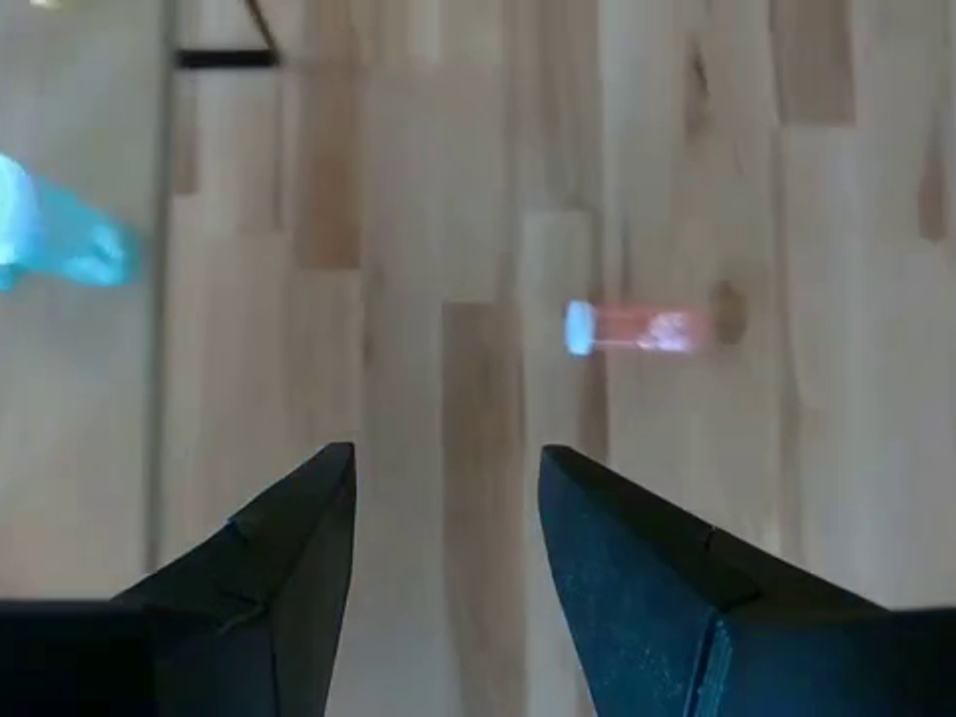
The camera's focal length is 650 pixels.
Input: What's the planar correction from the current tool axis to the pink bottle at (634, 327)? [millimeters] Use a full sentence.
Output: To center the pink bottle at (634, 327) on the tool axis, the gripper moves 113 mm right and 43 mm down.
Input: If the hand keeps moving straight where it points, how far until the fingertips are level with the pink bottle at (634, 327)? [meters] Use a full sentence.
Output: The forward distance from the fingertips along the gripper's pointing direction to the pink bottle at (634, 327) is 0.232 m.
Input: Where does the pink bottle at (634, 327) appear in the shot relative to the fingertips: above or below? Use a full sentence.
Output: The pink bottle at (634, 327) appears above the fingertips in the shot.
